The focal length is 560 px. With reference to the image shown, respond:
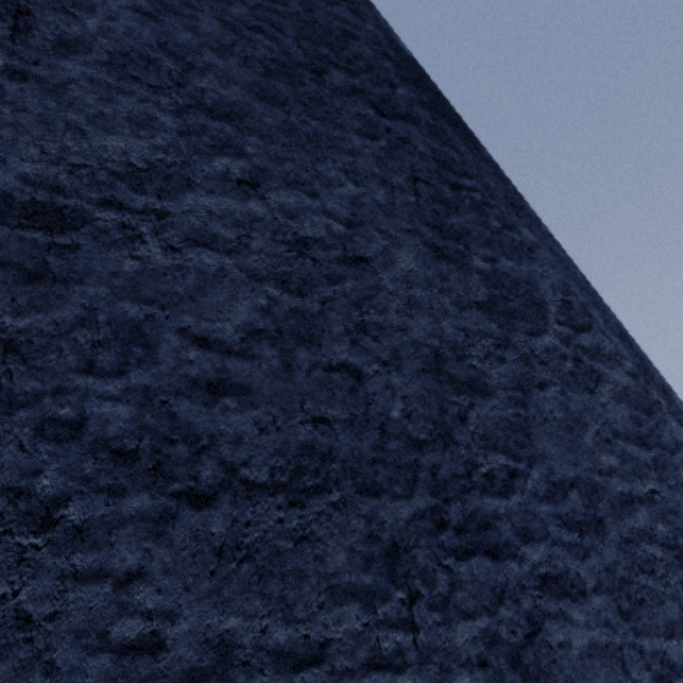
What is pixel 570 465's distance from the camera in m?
2.78

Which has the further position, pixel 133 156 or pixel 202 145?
pixel 202 145

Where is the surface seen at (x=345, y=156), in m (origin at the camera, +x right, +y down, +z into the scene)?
(0.02, -0.92, 2.69)

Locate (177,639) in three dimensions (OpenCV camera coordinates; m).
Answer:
(-0.48, 0.86, 1.77)

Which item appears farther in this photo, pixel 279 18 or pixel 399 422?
pixel 279 18

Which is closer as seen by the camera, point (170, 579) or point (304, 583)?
point (170, 579)

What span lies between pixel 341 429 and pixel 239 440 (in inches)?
16.4

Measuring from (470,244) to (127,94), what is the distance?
179 cm

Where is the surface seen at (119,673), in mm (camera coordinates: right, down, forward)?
(-617, 903, 1673)

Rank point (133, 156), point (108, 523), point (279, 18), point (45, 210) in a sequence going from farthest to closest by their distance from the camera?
point (279, 18), point (133, 156), point (45, 210), point (108, 523)

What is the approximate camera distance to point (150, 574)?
5.83ft

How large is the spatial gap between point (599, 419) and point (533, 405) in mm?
449

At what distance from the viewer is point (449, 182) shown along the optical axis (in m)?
3.01

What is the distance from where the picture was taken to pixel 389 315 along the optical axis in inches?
99.3

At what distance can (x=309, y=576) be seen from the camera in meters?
2.01

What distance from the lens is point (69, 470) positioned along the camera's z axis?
1742 mm

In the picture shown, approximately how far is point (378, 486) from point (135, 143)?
5.40 feet

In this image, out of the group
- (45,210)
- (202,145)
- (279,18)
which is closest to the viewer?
(45,210)

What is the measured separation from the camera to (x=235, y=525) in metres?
1.94

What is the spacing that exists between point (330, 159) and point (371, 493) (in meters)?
1.51

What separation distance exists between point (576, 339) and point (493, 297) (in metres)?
0.58

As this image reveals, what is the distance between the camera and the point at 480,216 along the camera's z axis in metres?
3.05

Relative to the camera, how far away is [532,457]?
268cm
